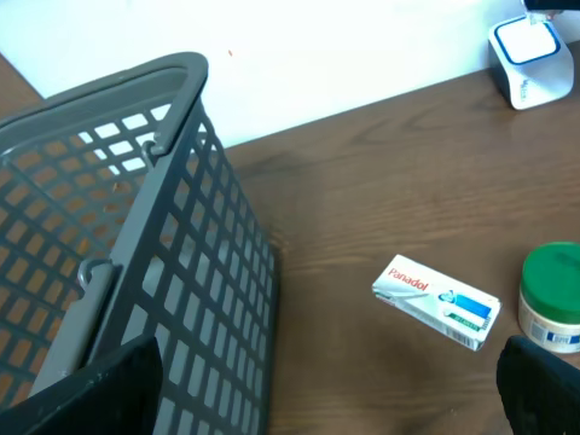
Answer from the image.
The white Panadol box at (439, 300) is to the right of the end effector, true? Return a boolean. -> true
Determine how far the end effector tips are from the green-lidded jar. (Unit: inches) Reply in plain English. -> Distance from the fingertips to the green-lidded jar: 11.3 inches.
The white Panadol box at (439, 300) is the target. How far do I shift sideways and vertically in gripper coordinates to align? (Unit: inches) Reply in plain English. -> To center the white Panadol box at (439, 300) on the tool axis, the gripper moves 4.3 inches to the right and 6.8 inches down.
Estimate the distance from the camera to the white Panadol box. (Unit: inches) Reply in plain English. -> The depth of the white Panadol box is 15.3 inches.
